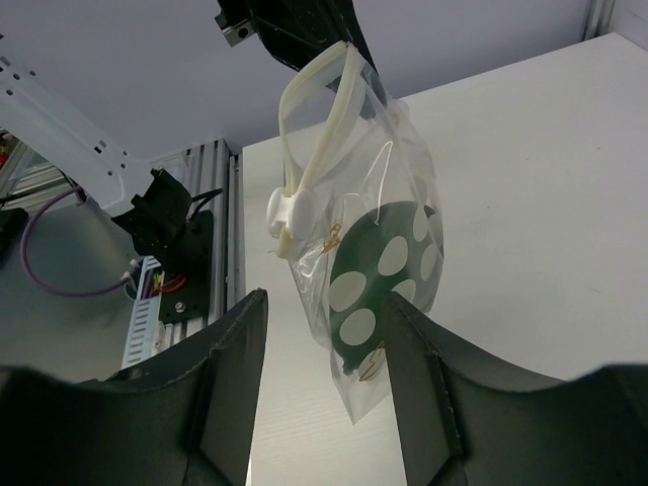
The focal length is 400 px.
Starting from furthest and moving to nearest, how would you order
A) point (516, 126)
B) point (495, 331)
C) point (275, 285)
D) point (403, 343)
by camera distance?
point (516, 126) → point (275, 285) → point (495, 331) → point (403, 343)

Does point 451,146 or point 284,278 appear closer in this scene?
point 284,278

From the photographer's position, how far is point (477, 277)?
1.524 ft

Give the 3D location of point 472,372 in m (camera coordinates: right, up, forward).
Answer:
(0.027, -0.023, 0.073)

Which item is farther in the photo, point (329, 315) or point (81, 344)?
point (81, 344)

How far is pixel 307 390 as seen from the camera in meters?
0.428

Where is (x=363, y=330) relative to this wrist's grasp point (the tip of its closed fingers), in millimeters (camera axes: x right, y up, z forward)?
(19, -20, 41)

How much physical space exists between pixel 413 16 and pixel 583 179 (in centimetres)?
39.7

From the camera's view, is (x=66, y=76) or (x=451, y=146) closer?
(x=451, y=146)

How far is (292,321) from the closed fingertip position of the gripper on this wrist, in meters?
0.349

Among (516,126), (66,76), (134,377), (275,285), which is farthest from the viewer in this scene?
(66,76)

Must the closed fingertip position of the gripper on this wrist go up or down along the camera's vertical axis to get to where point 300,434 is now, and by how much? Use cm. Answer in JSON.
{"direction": "down", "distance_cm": 17.1}

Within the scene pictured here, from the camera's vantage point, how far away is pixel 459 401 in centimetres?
6.4

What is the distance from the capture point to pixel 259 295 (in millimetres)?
139

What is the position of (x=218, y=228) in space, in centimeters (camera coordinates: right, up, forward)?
(-17.3, 3.0, 62.5)

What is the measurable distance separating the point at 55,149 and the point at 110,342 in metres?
0.268

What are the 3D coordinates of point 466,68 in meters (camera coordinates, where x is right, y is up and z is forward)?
(0.268, 0.347, 0.764)

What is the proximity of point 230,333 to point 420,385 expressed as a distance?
1.88 inches

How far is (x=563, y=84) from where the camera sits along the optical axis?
0.650 metres

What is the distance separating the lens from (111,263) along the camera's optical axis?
64.1 cm

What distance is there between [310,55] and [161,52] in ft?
1.876

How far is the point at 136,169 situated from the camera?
0.462 metres

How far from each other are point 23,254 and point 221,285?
0.989ft

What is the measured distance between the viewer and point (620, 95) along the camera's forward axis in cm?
59.9

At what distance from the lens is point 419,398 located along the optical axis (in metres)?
0.091

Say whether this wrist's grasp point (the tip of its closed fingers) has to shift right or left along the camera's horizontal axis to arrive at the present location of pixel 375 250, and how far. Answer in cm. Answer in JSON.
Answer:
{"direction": "right", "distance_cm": 2.3}

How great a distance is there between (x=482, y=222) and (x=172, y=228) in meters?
0.395
